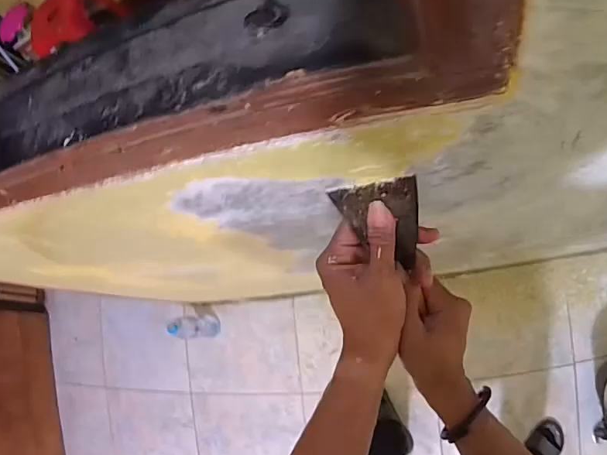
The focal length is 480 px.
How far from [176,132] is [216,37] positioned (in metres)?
0.06

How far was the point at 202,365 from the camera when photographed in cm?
147.0

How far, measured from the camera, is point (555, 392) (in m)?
1.10

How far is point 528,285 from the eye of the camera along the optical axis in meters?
1.18

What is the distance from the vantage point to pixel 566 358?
1099 millimetres

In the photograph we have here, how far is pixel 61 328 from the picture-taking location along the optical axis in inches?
67.58

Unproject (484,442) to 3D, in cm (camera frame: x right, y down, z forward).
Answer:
(15.0, 18.9, 36.1)

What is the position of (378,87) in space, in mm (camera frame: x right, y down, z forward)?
(35, -67, 220)

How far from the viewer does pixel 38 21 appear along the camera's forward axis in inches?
58.39

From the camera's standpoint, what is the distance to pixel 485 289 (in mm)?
1229

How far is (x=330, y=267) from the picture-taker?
383mm

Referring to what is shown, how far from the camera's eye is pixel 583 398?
3.480 ft

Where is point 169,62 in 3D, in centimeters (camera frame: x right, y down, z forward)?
(-7.7, -9.1, 24.9)
